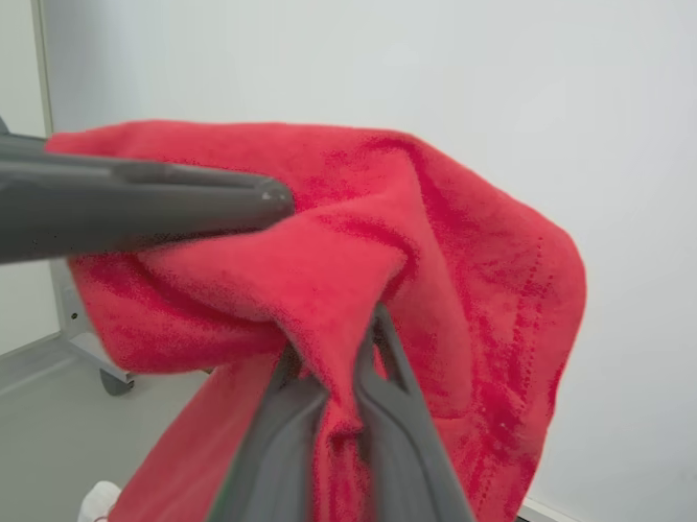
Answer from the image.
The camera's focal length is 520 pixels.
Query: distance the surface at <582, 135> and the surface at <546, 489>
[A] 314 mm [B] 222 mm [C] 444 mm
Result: C
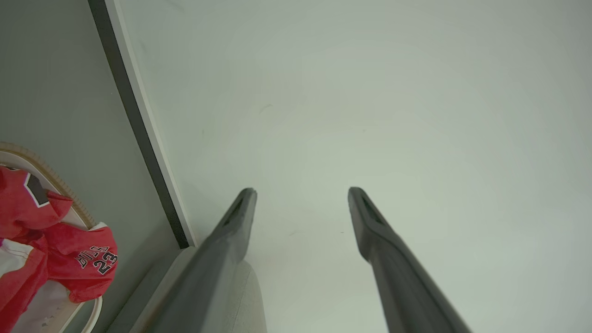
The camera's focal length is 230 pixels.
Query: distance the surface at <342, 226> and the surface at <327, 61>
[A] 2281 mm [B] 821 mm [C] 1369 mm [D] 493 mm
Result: D
